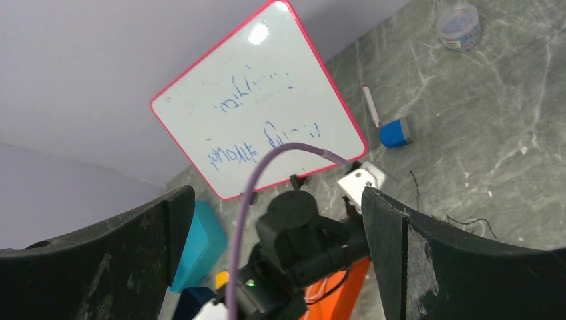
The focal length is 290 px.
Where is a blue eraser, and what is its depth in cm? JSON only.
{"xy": [396, 138], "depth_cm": 50.4}
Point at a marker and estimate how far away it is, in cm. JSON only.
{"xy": [366, 88], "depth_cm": 59.1}
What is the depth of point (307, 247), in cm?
31.5
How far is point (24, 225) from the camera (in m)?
0.679
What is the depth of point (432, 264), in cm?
7.6
